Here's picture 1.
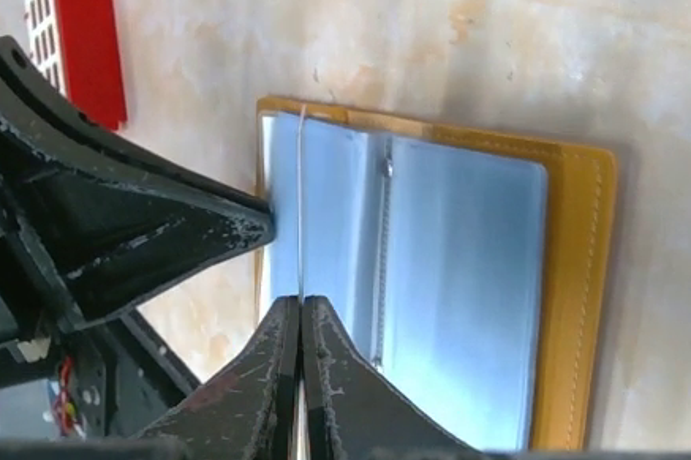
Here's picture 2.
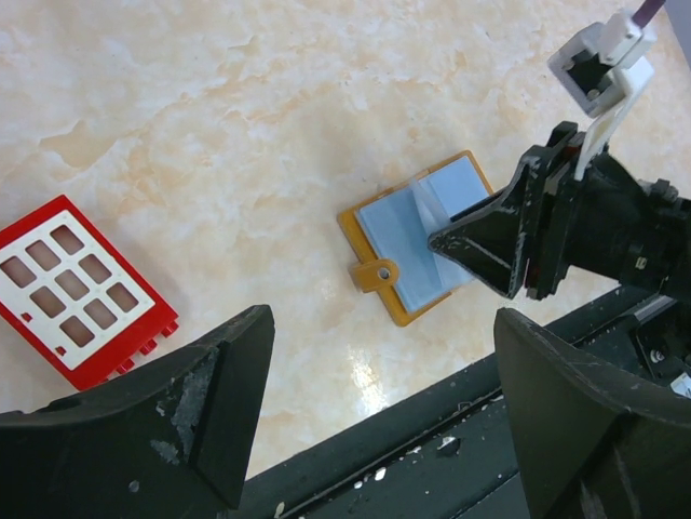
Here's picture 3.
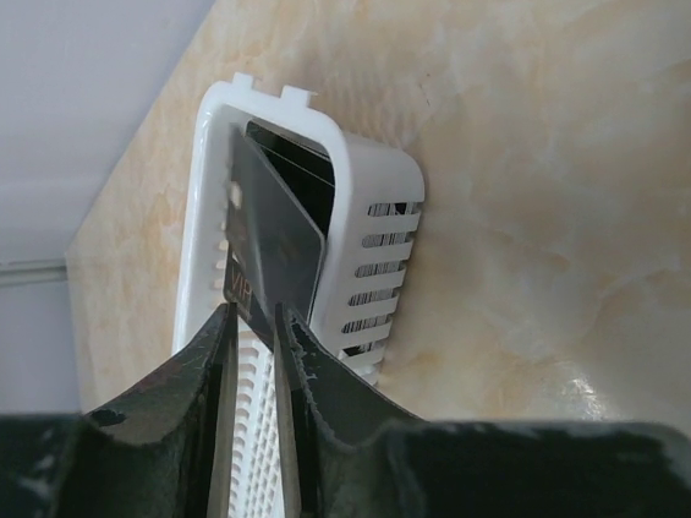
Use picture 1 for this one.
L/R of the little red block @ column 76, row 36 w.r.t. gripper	Left.
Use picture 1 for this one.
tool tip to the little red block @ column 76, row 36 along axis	0.243 meters.
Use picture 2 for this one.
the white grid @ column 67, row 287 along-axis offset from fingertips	0.071 meters.
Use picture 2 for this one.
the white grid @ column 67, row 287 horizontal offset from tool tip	Left 0.172 meters.
